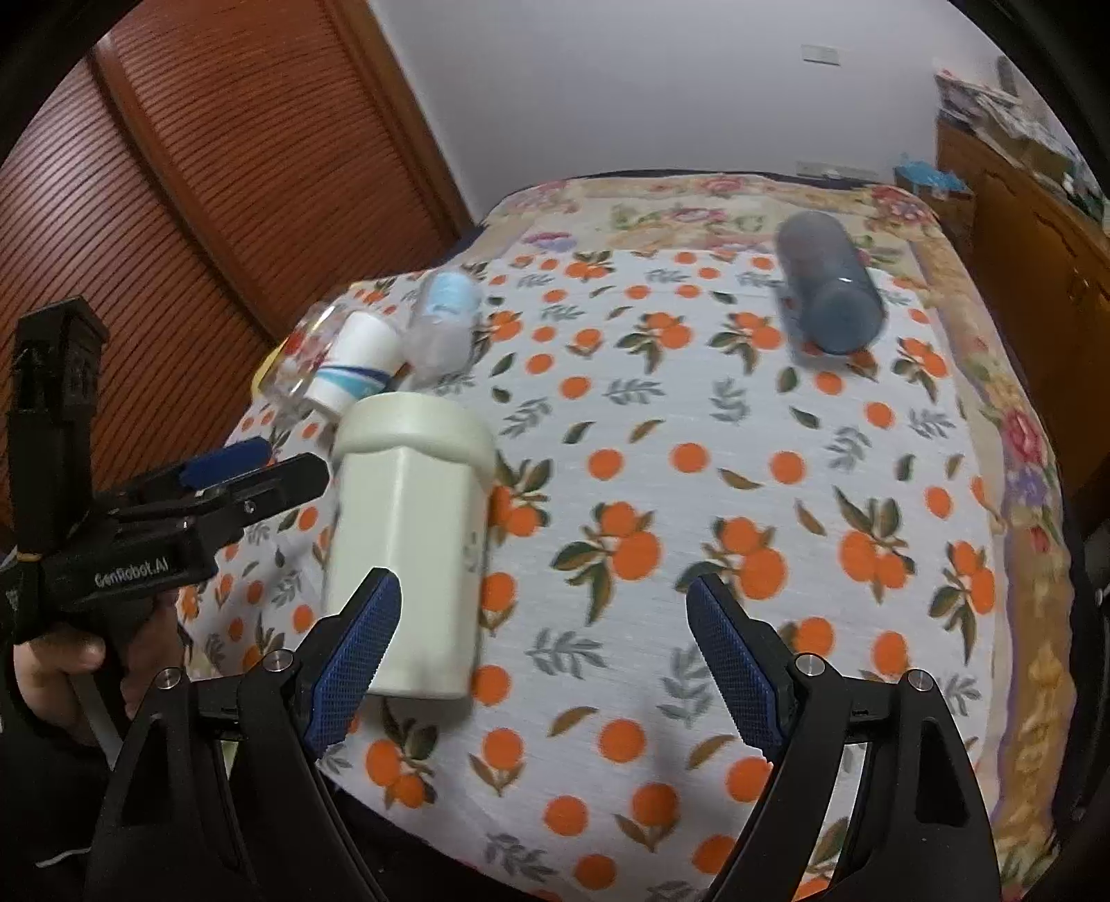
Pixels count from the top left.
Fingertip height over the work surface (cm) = 8.0
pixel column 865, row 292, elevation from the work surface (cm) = 5.4
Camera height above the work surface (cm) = 20.1
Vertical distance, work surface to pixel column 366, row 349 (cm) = 4.8
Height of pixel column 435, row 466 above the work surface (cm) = 6.5
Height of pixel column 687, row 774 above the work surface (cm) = 0.0
